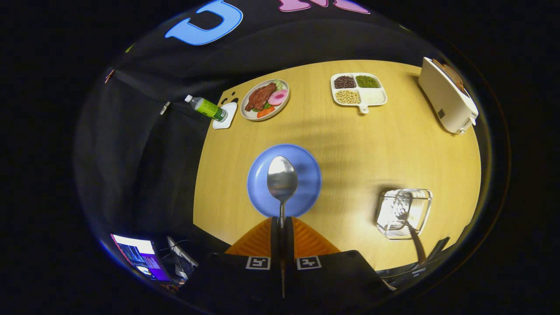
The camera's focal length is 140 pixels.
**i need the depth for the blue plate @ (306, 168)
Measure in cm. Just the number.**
32.7

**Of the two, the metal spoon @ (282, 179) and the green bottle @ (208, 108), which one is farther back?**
green bottle

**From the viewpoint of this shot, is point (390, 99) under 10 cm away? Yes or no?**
no

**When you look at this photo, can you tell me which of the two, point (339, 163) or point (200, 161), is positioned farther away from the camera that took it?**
point (200, 161)

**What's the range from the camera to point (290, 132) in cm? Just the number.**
39.0

